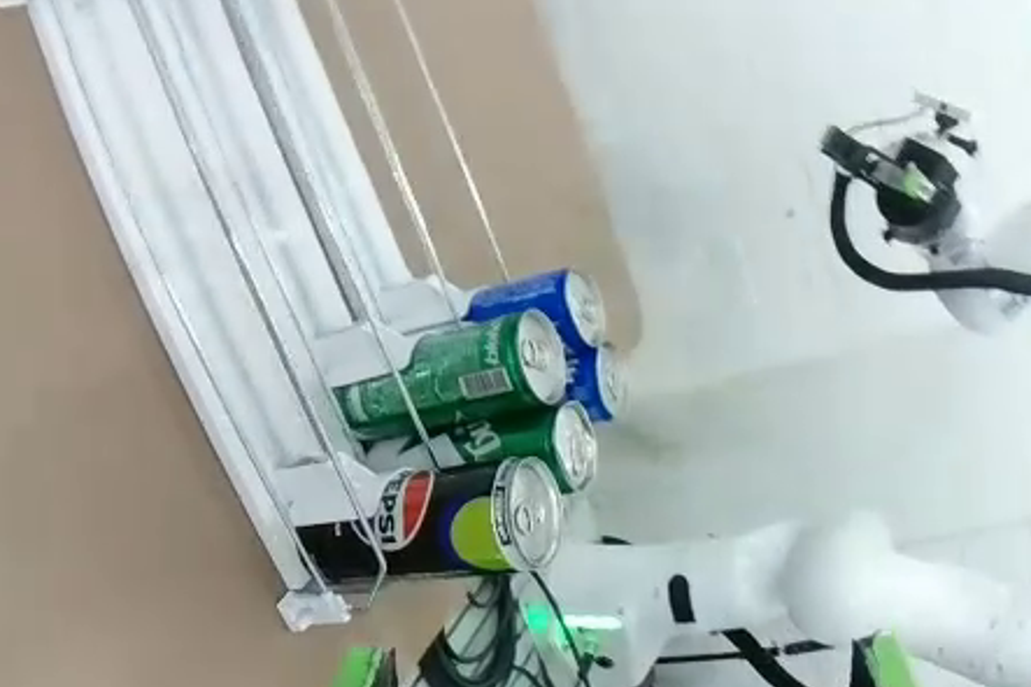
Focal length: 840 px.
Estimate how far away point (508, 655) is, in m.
0.867
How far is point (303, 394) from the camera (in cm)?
47.0
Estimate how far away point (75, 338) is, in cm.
35.6
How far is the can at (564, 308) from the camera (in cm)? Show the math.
Actual size: about 7.0 cm
Edges: (496, 287), (605, 321)
Size in the image = sqrt((605 - 496)^2 + (321 - 287)^2) = 114 px
Depth = focal length * actual size / size in the image = 840 * 7.0 / 114 = 51.6 cm
